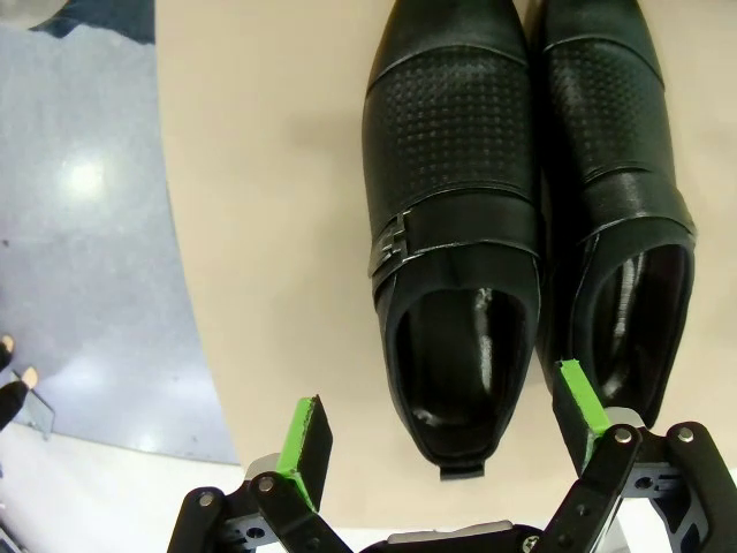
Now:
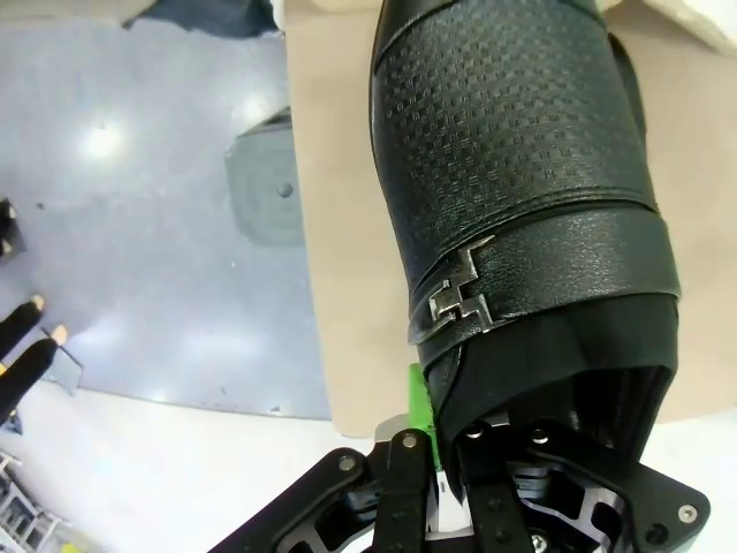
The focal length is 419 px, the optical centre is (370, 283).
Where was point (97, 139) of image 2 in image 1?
[58, 173]
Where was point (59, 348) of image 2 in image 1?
[30, 391]
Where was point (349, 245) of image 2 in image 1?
[246, 283]
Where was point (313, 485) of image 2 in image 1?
on the gripper
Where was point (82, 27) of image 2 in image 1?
[45, 55]
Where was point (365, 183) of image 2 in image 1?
[259, 192]
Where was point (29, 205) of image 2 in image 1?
out of view
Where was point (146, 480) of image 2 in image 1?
[126, 528]
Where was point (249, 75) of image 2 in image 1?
hidden
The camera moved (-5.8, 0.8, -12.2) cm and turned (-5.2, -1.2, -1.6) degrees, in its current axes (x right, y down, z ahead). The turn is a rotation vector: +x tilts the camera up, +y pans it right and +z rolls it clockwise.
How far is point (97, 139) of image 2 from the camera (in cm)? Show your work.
Match in image 1: (58, 173)
Lens distortion: too large to triangulate
Depth by eye ≈ 128.8 cm
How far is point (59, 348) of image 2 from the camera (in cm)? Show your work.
Match in image 1: (30, 391)
Lens distortion: too large to triangulate
Depth by eye ≈ 181.3 cm
